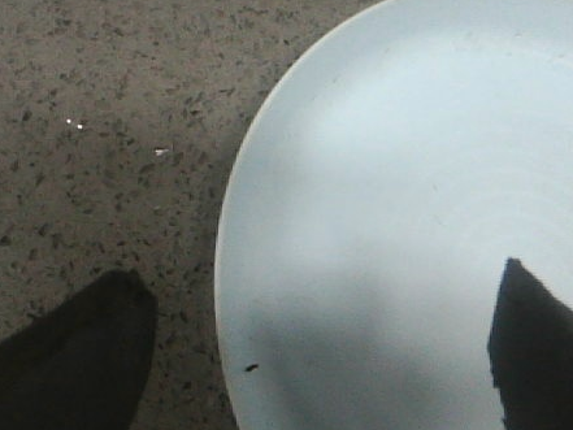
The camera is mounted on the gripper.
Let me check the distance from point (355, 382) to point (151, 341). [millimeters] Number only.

79

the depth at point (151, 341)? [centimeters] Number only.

11.4

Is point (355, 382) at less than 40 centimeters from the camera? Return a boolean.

true

